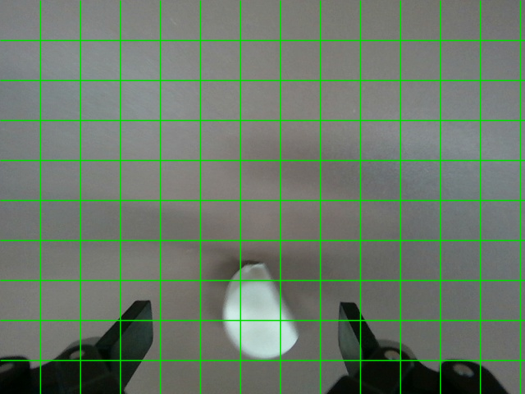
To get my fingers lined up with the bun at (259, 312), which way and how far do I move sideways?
0.006 m right
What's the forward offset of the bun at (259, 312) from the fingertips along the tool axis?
0.058 m
